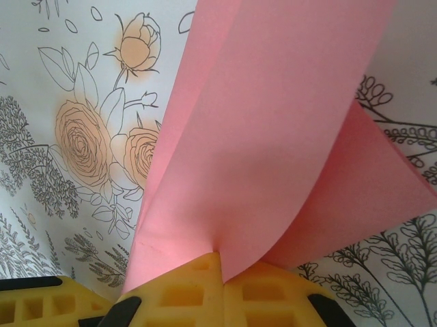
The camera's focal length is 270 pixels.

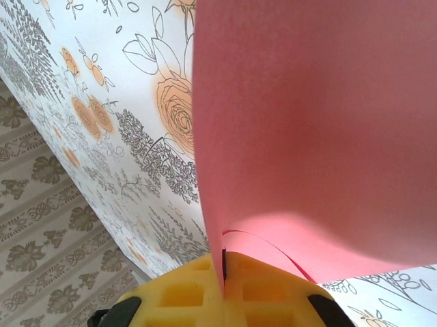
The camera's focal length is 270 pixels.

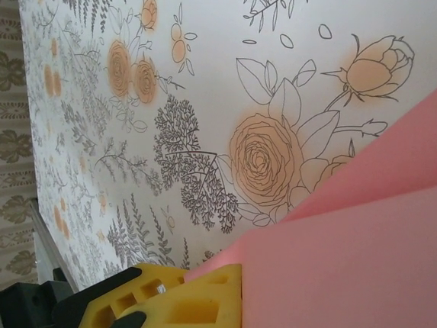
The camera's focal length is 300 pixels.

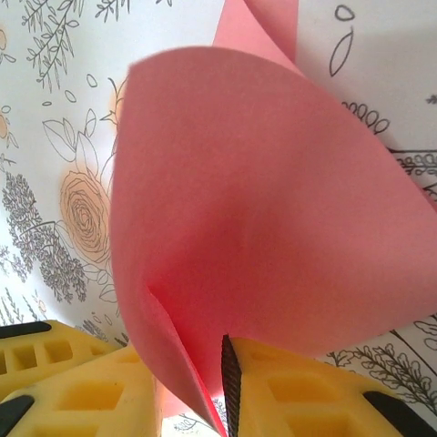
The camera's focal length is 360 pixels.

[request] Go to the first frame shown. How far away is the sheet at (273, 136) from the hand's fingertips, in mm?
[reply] 52
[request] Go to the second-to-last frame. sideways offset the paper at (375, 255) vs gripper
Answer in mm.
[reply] 26 to the right
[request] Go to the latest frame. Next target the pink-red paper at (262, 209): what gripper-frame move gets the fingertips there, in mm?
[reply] 14 to the right, 41 up, 0 forward
